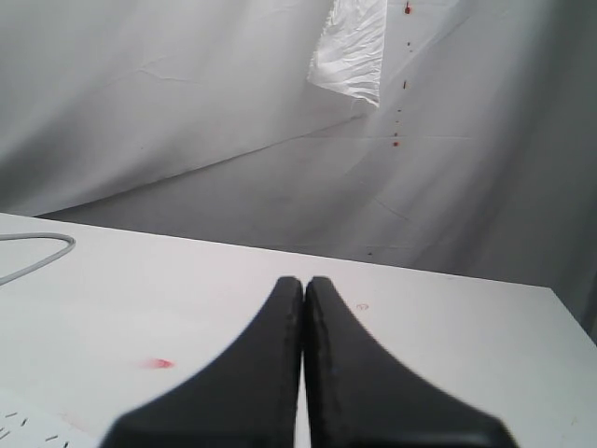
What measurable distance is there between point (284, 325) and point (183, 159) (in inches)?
36.61

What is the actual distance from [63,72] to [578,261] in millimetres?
1121

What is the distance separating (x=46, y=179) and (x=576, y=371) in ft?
3.419

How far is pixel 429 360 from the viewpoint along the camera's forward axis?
502mm

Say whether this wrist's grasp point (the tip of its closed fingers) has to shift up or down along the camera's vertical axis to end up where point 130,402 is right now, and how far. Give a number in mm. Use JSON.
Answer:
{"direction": "down", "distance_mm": 139}

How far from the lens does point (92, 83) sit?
3.078 ft

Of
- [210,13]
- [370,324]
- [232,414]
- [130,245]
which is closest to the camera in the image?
[232,414]

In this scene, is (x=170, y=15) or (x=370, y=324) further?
(x=170, y=15)

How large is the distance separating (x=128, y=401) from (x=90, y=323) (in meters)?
0.134

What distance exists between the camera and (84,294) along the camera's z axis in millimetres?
557

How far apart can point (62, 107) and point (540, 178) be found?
3.222 feet

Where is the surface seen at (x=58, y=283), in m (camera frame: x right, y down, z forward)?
(-0.297, 0.098, 0.575)

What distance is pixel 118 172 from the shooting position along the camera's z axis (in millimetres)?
1006

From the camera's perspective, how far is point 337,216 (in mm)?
989

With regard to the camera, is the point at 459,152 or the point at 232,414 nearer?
the point at 232,414

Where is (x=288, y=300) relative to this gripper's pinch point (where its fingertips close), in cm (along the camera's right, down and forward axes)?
(-0.4, -1.3, -2.0)

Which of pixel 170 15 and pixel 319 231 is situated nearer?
pixel 170 15

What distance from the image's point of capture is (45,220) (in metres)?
0.751

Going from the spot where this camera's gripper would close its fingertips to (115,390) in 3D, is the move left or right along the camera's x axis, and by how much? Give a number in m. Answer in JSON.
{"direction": "left", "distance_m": 0.165}

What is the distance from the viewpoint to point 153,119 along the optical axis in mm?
953

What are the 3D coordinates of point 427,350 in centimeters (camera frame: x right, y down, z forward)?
(14.5, 16.4, 51.8)

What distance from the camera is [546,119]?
2.883 feet

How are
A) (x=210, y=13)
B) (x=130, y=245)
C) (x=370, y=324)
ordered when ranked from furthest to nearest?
(x=210, y=13), (x=130, y=245), (x=370, y=324)

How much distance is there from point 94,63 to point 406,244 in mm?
738

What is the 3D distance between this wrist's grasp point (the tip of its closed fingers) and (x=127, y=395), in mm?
356

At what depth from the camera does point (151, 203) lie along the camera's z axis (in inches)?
40.40

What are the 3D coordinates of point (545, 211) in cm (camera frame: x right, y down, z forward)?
(49.9, 1.5, 93.6)
